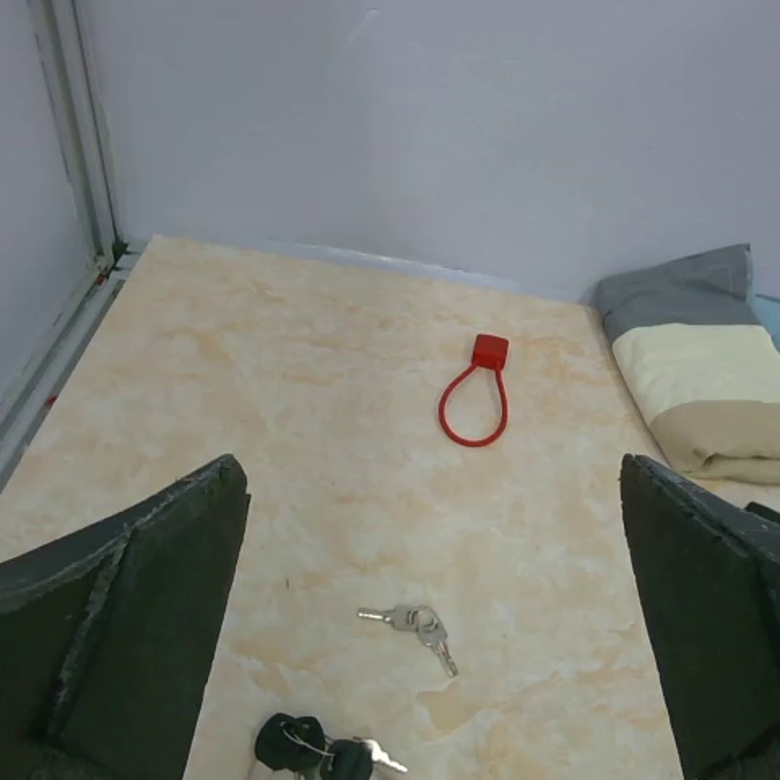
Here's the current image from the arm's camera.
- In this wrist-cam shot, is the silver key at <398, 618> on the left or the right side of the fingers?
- left
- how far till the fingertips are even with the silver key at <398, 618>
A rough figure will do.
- 8 cm
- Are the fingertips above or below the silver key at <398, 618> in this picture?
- above
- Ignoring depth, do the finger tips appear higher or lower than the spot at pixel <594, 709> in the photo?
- higher
